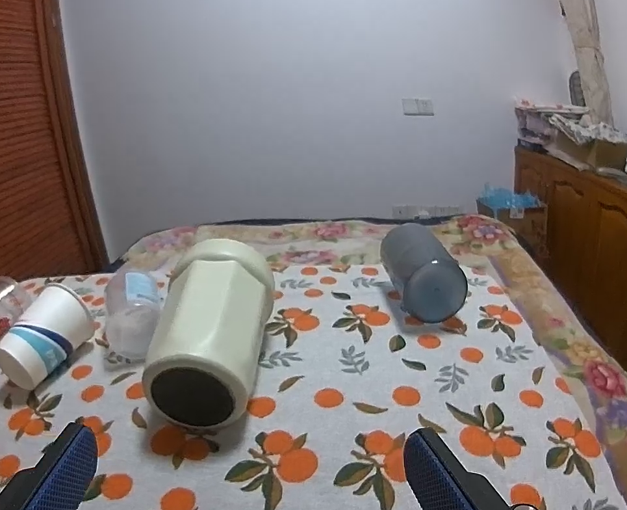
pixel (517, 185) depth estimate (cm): 210
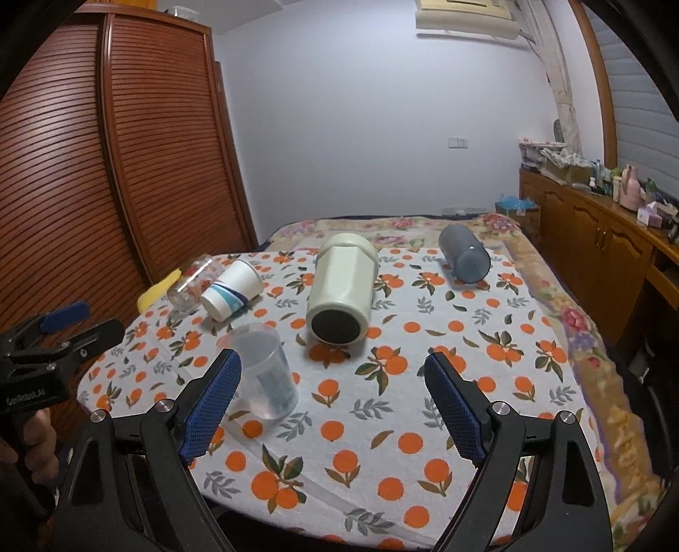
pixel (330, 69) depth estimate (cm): 160
